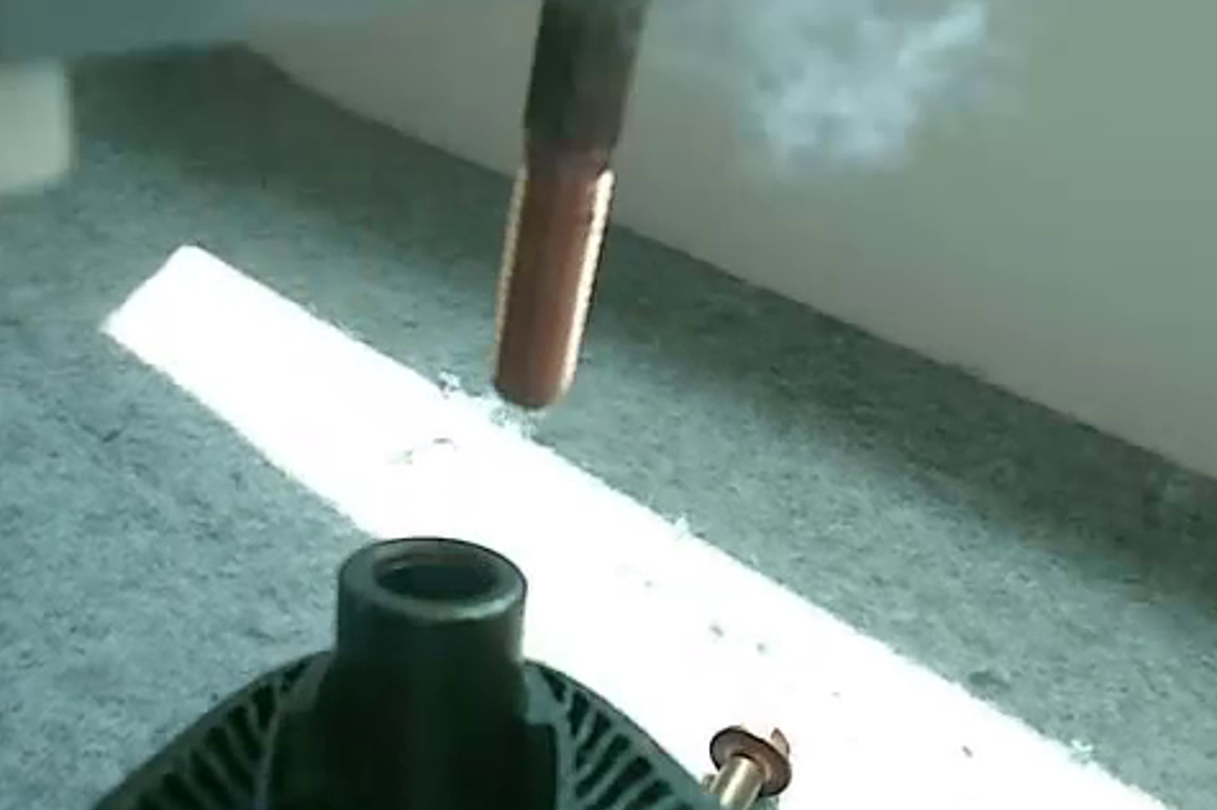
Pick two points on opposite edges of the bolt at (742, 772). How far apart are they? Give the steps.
Actual size ≈ 1.8 cm
Opposite edges: (716, 771), (790, 776)
Size in pixels = √((790 − 716)² + (776 − 771)²) = 74 px
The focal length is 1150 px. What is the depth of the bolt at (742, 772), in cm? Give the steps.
Depth = focal length × actual size ÷ size in pixels = 1150 × 1.8 ÷ 74 = 28.0 cm
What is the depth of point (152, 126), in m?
0.61
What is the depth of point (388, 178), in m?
0.59
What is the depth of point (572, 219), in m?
0.12
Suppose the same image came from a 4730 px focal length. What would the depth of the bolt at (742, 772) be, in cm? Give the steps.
Depth = focal length × actual size ÷ size in pixels = 4730 × 1.8 ÷ 74 = 115.1 cm
